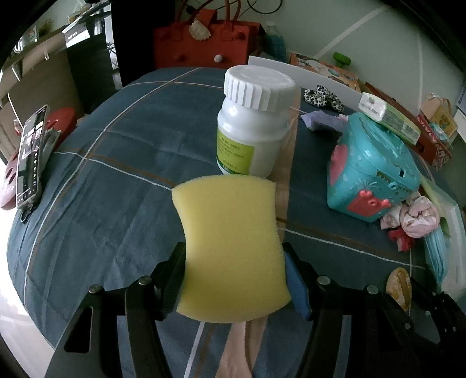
the yellow sponge span across	5.6 cm
distance from camera to the yellow sponge	9.0 cm
